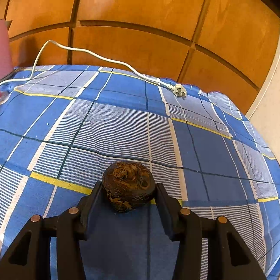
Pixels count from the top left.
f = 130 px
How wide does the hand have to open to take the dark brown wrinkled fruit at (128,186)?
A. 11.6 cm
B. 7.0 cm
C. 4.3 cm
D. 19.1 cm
C
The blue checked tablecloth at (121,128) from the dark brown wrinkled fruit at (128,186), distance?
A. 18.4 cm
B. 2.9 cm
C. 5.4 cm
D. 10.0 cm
D
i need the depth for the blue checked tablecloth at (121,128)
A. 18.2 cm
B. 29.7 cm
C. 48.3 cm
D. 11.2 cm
A
